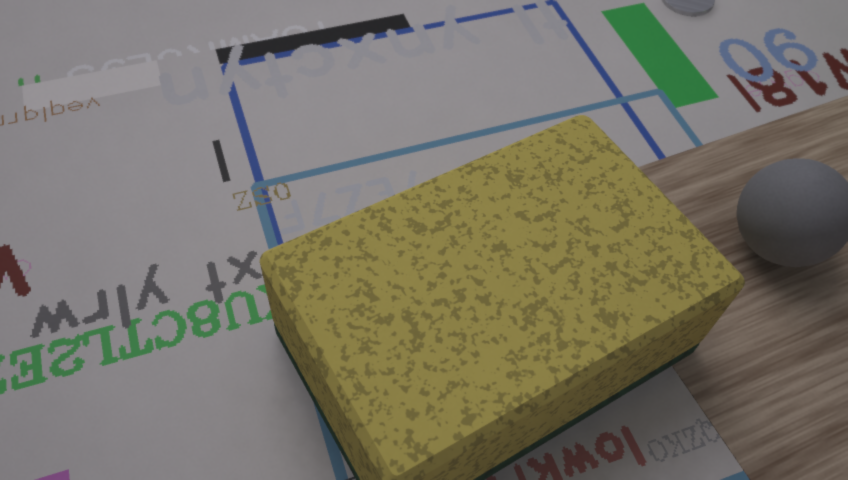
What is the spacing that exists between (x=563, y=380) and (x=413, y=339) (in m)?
0.033

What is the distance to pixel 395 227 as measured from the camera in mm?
181

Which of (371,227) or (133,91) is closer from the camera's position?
(371,227)

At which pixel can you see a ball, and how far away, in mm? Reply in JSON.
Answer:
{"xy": [795, 212], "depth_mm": 204}

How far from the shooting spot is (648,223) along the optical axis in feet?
0.609

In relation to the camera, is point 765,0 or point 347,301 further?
point 765,0

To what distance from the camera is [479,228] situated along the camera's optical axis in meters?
0.182

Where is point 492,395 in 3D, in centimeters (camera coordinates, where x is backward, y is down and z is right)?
(-15.7, 3.2, 1.4)

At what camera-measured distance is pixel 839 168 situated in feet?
0.821

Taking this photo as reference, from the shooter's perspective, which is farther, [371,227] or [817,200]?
[817,200]

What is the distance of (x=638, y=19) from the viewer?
0.950 feet

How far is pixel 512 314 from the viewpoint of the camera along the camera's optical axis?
169 millimetres

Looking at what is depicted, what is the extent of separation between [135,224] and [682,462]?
0.543 ft

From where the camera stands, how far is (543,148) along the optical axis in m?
0.198

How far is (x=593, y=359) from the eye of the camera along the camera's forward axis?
0.163 metres

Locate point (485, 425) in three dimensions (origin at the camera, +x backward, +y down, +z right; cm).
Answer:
(-15.4, 3.8, 1.3)

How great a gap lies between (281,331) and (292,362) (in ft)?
0.036

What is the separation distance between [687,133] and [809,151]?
0.134 ft
